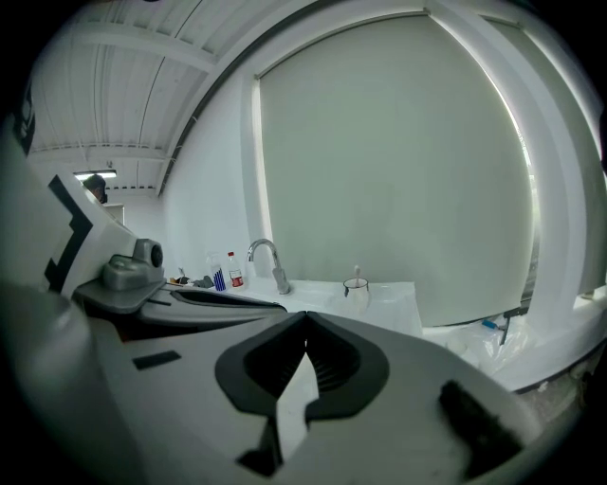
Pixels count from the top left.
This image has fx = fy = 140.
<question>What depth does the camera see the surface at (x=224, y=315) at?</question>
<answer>77 mm</answer>
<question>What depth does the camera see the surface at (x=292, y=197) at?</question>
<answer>804 mm</answer>
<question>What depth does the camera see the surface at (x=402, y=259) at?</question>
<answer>564 mm</answer>
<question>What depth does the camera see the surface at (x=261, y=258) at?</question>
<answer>841 mm</answer>
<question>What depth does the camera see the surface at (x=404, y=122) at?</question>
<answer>465 mm</answer>
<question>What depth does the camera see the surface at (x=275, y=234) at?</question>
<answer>895 mm</answer>
